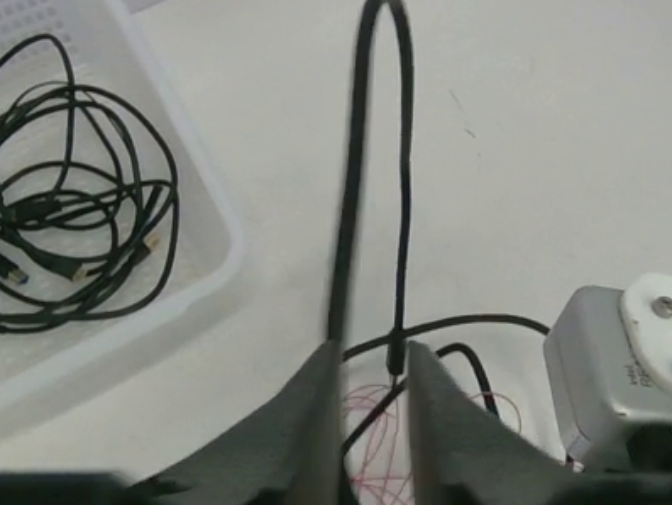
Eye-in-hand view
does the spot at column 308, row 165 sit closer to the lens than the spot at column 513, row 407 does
No
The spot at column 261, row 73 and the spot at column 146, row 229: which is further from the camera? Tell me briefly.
The spot at column 261, row 73.
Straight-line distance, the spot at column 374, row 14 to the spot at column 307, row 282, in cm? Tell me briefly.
29.0 cm or so.
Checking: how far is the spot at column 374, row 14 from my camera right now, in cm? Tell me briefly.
It's roughly 67.2 cm from the lens.
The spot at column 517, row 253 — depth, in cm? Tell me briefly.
Maybe 57.2 cm.
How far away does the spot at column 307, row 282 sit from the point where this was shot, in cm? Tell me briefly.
56.7 cm.
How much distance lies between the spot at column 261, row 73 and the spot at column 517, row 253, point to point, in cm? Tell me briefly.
Roughly 29.8 cm.
